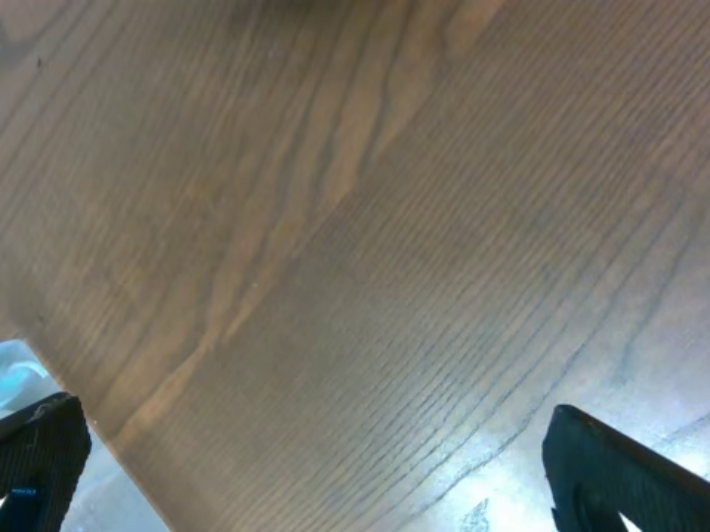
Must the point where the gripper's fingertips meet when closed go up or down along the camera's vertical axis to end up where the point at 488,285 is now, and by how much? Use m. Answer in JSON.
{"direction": "up", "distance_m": 0.023}

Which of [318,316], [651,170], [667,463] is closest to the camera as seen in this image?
[667,463]

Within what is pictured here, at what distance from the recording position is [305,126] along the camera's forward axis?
285 mm

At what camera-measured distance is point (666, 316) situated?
0.257 meters

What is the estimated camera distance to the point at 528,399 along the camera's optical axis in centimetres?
27.8

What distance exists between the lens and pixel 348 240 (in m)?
0.289

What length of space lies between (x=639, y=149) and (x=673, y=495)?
0.742ft

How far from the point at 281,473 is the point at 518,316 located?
18.4 centimetres

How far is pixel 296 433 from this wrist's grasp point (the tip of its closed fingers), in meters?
0.234

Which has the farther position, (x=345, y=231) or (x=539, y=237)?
(x=345, y=231)

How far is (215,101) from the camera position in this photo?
296 millimetres

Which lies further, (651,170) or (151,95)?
(151,95)

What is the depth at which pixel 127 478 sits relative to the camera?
1.146 feet

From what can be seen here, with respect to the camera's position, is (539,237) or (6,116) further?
(6,116)

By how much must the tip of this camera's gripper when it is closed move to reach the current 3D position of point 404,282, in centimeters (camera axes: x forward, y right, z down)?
(19.0, 3.7, -2.5)

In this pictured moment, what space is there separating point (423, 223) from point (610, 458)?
206 millimetres

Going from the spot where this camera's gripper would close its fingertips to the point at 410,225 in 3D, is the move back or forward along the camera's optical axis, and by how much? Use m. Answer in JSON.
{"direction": "forward", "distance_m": 0.185}

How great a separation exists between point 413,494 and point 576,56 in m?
0.263

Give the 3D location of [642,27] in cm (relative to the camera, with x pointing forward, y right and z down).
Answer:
(24.3, 13.8, -11.5)

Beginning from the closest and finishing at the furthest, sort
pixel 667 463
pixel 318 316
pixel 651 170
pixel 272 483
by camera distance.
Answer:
pixel 667 463, pixel 651 170, pixel 318 316, pixel 272 483

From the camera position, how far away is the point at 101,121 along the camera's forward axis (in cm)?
31.6

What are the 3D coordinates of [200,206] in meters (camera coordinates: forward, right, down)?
(0.308, -0.102, -0.039)

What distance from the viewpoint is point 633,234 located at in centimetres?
25.6

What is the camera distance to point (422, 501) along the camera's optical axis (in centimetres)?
30.0

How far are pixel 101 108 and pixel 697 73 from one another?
34.5 centimetres

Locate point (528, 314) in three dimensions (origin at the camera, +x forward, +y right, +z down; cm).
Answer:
(27.2, 9.4, 2.6)

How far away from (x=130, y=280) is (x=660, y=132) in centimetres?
32.7
